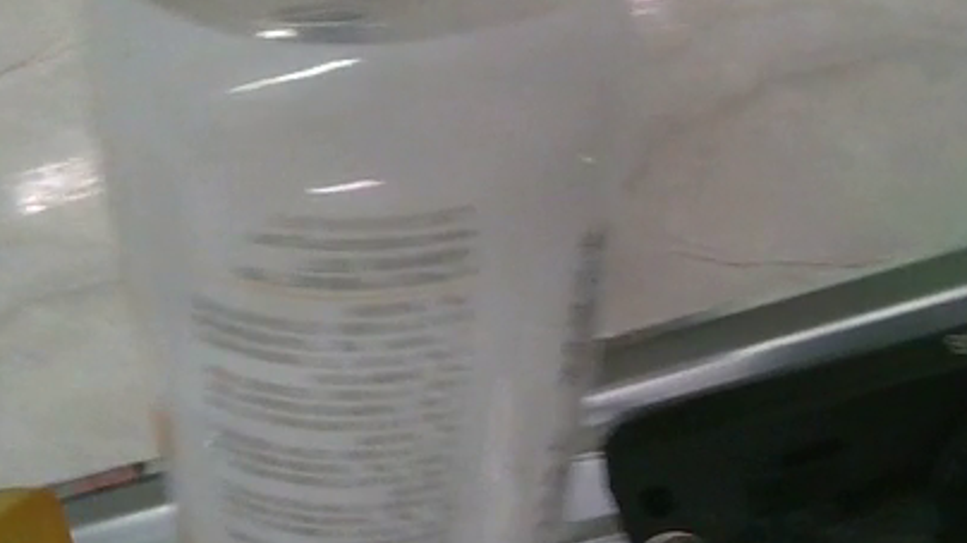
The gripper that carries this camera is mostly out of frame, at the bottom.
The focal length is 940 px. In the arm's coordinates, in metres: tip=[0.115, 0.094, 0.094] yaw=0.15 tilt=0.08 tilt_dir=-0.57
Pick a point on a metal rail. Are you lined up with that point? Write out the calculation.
Metal rail: pixel (917, 309)
Going straight down, the gripper lands at: (502, 139)
Gap right in the image ≈ 0.086 m
Gap up in the image ≈ -0.044 m
Image right, in the arm's axes = (cos(yaw), sin(yaw)) = (cos(0.15), sin(0.15)) = (0.989, 0.149)
Image up, in the arm's axes = (-sin(yaw), cos(yaw)) = (-0.149, 0.989)
Move = gap right · image right + gap up · image up = 0.086 · (0.989, 0.149) + (-0.044) · (-0.149, 0.989) = (0.092, -0.031) m
Goal = tip + move = (0.115, 0.094) + (0.092, -0.031) = (0.207, 0.063) m
Length of the move = √(0.092² + (-0.031)²) = 0.097 m
Lined up (within 0.02 m)? 0.097 ≥ 0.02, so no
